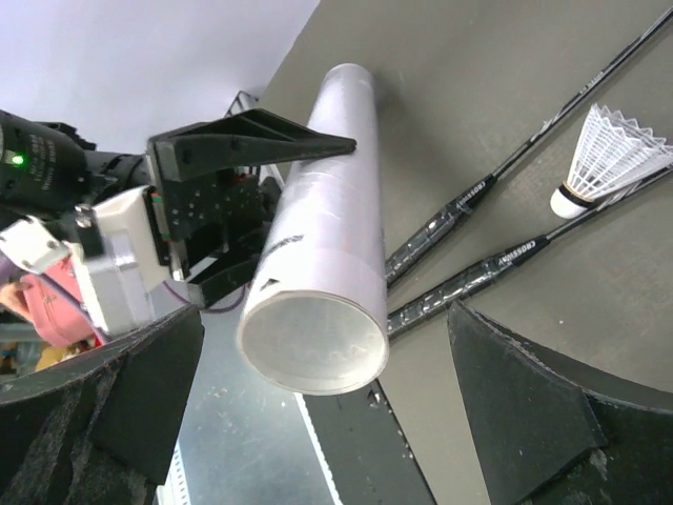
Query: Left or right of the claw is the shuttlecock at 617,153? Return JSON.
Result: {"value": "right"}
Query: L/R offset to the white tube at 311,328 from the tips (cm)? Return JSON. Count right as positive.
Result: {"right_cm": -0.8}
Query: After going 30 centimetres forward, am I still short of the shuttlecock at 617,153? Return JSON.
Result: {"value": false}
